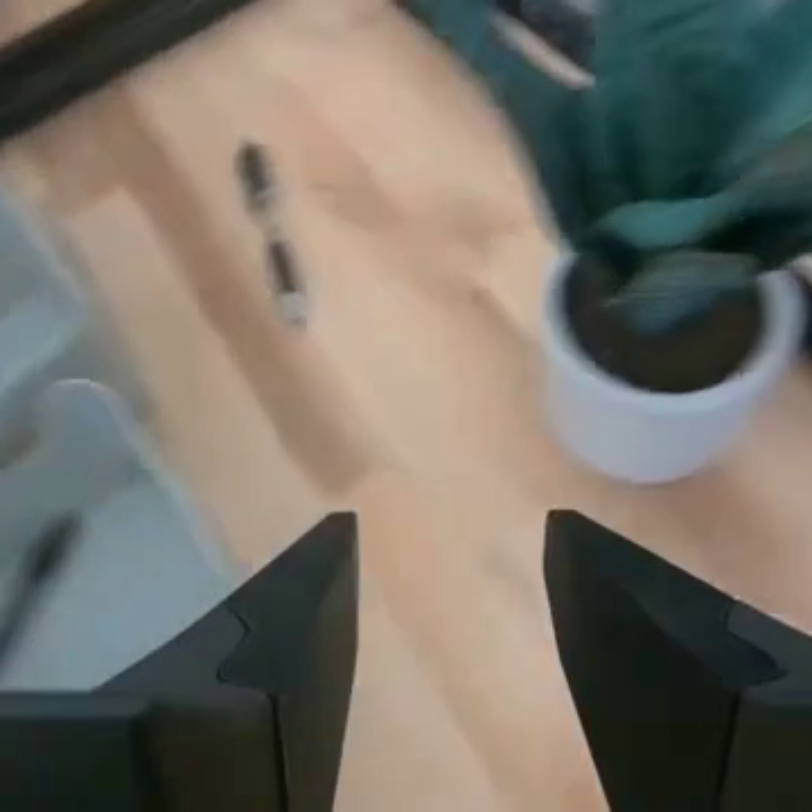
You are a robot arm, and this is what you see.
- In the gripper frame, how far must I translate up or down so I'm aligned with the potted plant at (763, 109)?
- Nudge it 64mm up.
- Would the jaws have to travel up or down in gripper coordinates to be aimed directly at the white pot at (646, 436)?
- It's down.
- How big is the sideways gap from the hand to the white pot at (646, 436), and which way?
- From here, 95mm to the right.
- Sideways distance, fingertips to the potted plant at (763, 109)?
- It's 96mm to the right.
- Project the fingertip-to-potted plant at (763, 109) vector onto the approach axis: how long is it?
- 124mm ahead.
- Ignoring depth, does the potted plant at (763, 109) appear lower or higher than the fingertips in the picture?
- In the picture, the potted plant at (763, 109) appears higher than the fingertips.
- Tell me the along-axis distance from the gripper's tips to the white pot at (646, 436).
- 173mm or so.
